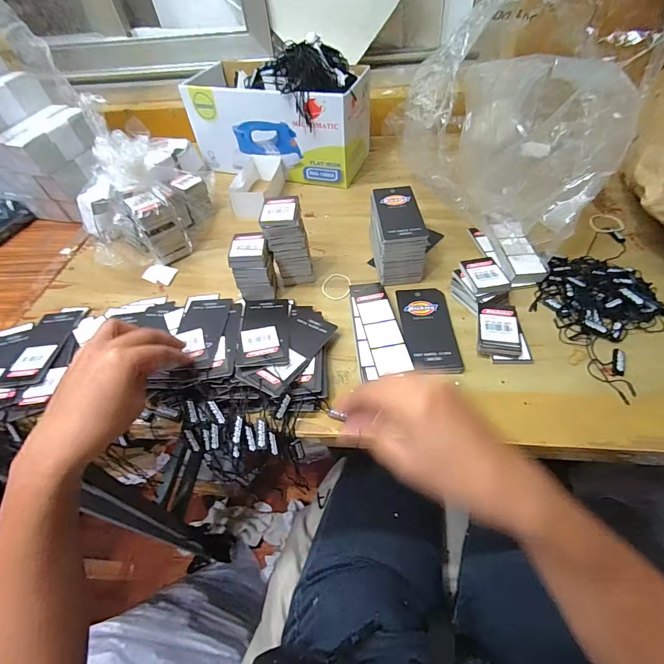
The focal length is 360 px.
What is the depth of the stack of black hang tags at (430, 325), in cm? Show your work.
Opposite edges: (416, 289), (439, 372)
True span ≈ 9.2 cm
Span in pixels = sqrt((439 - 416)^2 + (372 - 289)^2) = 86 px
Distance from the camera = focal length * true span / span in pixels = 360 * 9.2 / 86 = 38.5 cm
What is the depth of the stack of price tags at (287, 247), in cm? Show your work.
Opposite edges: (275, 198), (295, 285)
True span ≈ 10.5 cm
Span in pixels = sqrt((295 - 275)^2 + (285 - 198)^2) = 89 px
Distance from the camera = focal length * true span / span in pixels = 360 * 10.5 / 89 = 42.5 cm
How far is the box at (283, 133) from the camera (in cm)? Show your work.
Opposite edges: (186, 114), (370, 119)
True span ≈ 30.3 cm
Span in pixels = sqrt((370 - 186)^2 + (119 - 114)^2) = 184 px
Distance from the camera = focal length * true span / span in pixels = 360 * 30.3 / 184 = 59.3 cm
